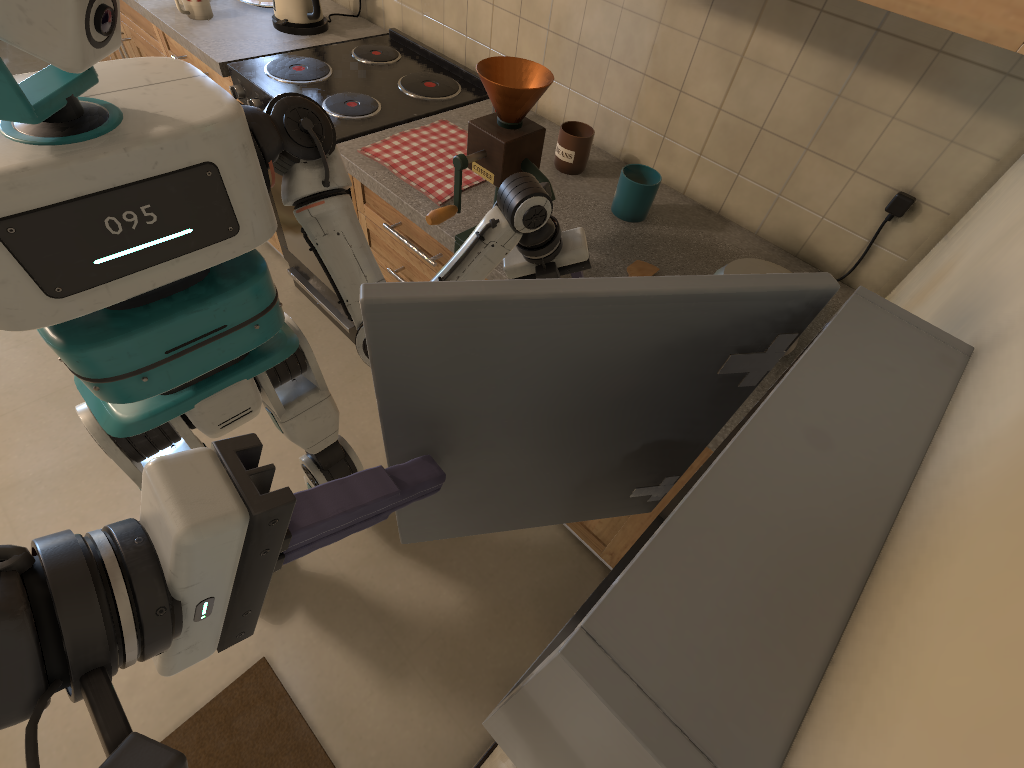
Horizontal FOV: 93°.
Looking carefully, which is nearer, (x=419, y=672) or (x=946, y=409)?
(x=946, y=409)

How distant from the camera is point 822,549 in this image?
0.195 metres

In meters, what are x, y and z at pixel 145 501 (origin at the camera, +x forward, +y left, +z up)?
(0.213, 0.160, -0.051)

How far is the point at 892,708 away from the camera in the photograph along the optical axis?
127 mm

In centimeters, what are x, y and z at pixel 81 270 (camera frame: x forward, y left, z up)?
(50.8, 45.0, 11.9)

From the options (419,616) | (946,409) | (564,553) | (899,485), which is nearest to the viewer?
(899,485)

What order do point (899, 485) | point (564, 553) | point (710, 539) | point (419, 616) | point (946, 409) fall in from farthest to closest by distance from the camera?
point (564, 553) > point (419, 616) > point (946, 409) > point (899, 485) > point (710, 539)

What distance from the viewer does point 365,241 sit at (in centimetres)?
72.7

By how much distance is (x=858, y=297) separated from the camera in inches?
11.95

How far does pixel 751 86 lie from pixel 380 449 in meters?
1.491

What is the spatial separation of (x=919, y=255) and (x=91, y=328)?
143.0 cm

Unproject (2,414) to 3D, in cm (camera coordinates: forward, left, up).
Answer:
(165.1, 173.0, -10.4)

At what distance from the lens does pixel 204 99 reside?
0.544 meters

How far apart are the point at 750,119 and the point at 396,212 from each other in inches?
34.06

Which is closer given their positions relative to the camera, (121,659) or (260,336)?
(121,659)

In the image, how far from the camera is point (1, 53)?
3.183m

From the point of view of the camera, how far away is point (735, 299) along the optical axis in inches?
11.89

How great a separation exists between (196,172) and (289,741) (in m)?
1.322

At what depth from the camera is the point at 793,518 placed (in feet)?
0.664

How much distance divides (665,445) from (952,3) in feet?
2.159

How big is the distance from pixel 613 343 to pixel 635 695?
0.673 feet

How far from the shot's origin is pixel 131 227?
51.7cm

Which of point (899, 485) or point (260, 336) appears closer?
point (899, 485)
